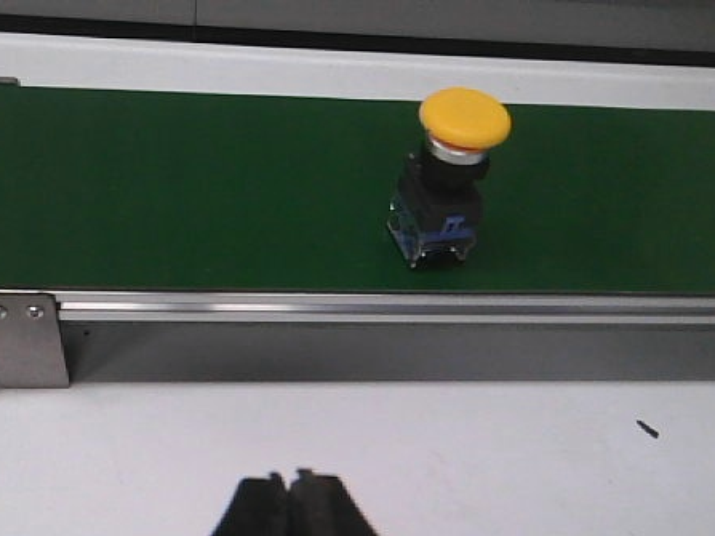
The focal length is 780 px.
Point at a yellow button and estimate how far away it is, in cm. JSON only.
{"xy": [466, 119], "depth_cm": 33.3}
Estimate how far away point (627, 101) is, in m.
0.598
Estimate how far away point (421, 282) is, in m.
0.366
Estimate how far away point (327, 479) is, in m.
0.113
